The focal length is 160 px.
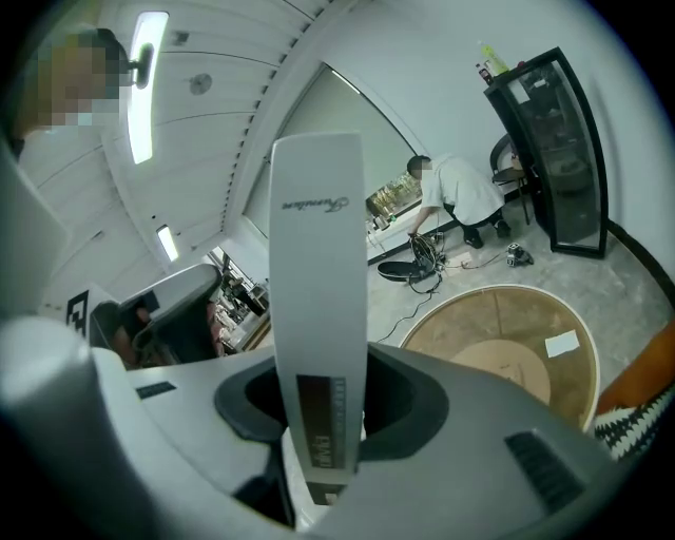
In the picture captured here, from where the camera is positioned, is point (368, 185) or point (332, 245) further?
point (368, 185)

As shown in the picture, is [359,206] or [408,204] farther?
[408,204]

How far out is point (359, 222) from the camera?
0.199ft

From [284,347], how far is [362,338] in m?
0.035

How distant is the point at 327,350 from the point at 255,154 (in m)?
3.044

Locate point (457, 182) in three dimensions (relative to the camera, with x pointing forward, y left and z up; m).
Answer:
(0.867, -0.835, 0.555)

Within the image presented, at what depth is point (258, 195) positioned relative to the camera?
2.933 meters

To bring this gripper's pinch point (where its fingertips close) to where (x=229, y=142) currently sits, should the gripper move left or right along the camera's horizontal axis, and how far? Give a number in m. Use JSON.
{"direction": "left", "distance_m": 1.533}

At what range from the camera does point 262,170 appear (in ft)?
8.276

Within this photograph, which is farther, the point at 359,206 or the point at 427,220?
the point at 427,220

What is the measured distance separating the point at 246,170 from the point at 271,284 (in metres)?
3.185

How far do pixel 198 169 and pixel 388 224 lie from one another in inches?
111.94

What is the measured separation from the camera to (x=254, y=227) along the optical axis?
3.634 meters

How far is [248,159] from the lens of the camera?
2159 millimetres

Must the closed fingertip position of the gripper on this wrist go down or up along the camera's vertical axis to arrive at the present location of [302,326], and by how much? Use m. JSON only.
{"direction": "up", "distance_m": 0.027}

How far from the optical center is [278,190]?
61 mm

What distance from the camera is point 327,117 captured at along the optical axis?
159.4cm

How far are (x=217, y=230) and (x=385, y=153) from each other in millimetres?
4274

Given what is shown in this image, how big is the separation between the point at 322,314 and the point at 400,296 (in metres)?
1.523

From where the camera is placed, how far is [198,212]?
2.495 meters

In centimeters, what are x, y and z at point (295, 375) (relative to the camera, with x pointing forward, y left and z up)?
(6.7, 1.8, -5.4)

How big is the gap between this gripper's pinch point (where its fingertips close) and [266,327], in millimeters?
4089

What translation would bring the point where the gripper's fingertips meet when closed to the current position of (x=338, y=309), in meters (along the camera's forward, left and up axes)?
(-0.043, -0.008, 0.035)

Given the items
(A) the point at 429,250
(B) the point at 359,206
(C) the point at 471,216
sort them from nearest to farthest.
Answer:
(B) the point at 359,206 < (C) the point at 471,216 < (A) the point at 429,250

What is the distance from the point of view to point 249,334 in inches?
137.49

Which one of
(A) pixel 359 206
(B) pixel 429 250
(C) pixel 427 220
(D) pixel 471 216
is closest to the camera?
(A) pixel 359 206

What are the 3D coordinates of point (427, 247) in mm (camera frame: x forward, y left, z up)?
(1292, -819, 151)
